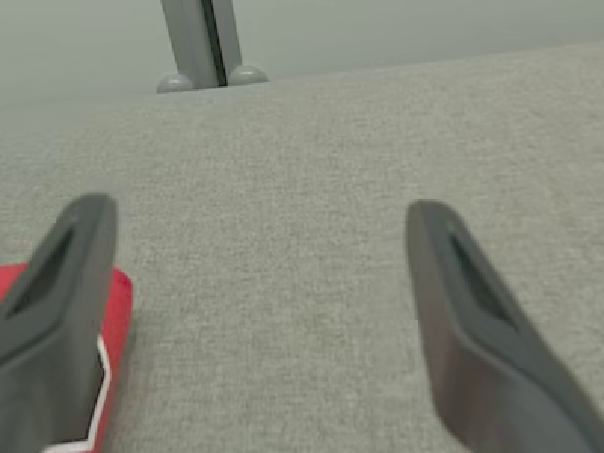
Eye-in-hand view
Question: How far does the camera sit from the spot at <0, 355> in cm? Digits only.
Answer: 7.5

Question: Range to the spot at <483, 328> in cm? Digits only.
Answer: 8.6

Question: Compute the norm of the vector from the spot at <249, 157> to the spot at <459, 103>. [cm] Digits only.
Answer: 10.6

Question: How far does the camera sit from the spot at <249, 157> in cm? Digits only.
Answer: 32.5

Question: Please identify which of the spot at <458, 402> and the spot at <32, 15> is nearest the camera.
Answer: spot at <458, 402>

